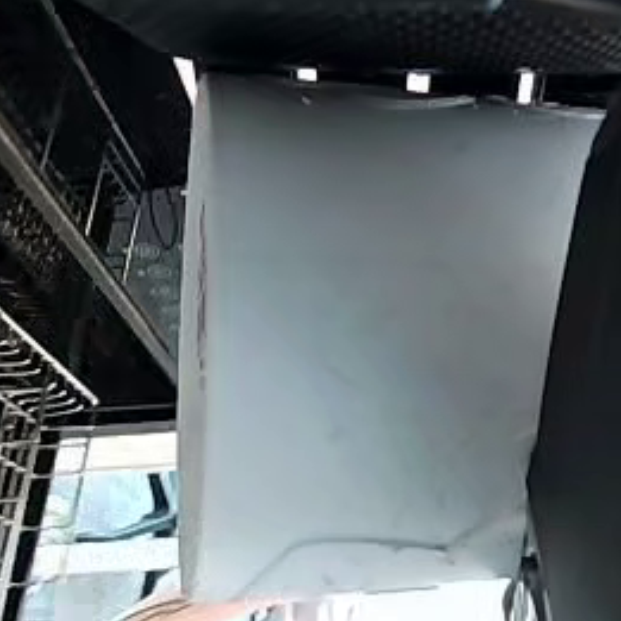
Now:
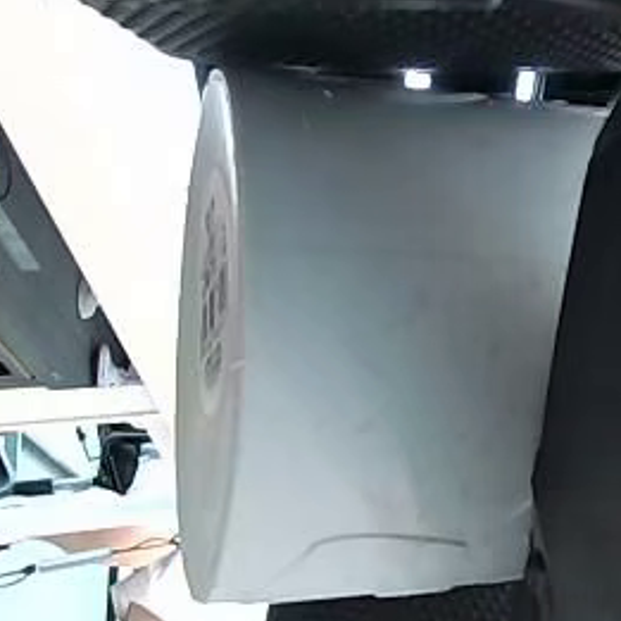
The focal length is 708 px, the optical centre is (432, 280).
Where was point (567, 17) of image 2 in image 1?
on the gripper
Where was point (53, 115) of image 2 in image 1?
hidden
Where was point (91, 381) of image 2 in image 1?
hidden
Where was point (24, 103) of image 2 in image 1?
hidden
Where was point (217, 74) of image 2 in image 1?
on the gripper
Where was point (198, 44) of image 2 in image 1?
on the gripper
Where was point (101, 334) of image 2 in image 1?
hidden
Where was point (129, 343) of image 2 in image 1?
hidden
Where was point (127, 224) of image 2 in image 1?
hidden
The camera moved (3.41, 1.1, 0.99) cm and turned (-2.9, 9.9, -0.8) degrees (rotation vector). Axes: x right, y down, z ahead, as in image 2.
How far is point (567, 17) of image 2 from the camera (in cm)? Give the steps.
Same point in image 1: it moves with the camera, so can't triangulate
Depth by eye ~ 6.3 cm
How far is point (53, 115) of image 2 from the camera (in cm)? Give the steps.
Same point in image 1: hidden, so can't triangulate
Depth by eye ~ 31.0 cm
